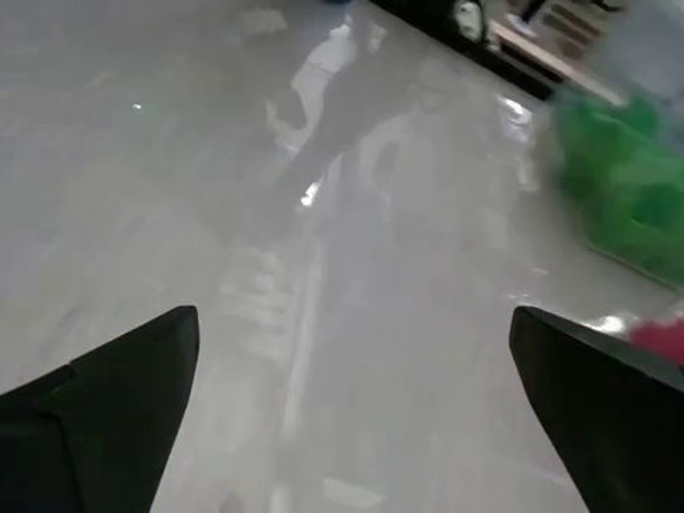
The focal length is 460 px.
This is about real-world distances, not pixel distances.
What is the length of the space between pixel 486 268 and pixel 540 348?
0.750 ft

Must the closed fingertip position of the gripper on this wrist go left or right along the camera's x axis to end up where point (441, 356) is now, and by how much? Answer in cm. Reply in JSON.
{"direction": "right", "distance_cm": 5.0}

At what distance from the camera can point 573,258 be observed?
383 millimetres

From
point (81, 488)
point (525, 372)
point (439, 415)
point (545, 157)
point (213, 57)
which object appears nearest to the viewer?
point (81, 488)

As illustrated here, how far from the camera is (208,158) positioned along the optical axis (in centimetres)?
25.9

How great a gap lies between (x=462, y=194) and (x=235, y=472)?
0.871 feet

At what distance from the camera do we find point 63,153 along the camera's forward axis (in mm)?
215

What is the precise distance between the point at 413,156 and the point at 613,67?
0.229 meters

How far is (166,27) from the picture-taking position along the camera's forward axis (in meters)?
0.316

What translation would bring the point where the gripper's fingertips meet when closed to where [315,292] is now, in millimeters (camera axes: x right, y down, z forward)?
(-16, 0, 129)

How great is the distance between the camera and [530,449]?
0.804ft

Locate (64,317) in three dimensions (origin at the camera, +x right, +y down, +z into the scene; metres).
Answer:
(-0.108, 0.024, 0.172)

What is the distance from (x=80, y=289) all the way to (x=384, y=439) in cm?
14.5

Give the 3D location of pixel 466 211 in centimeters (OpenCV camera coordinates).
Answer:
(9.2, -3.4, 35.1)

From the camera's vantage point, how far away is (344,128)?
34.0 cm

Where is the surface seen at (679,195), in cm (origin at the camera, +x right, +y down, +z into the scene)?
(25.7, -4.7, 37.0)

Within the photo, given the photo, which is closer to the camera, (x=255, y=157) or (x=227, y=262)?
(x=227, y=262)

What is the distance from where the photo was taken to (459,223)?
33.8cm

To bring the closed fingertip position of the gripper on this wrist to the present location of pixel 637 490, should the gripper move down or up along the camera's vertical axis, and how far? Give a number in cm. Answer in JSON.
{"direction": "down", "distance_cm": 1.8}

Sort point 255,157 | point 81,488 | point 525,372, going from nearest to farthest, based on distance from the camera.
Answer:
point 81,488, point 525,372, point 255,157

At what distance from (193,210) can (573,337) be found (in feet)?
0.624

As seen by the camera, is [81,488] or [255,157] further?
[255,157]

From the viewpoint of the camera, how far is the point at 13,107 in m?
0.217

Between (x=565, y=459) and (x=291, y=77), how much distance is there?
322 mm

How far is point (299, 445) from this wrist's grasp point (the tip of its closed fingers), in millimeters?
99

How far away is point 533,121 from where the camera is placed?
20.34 inches
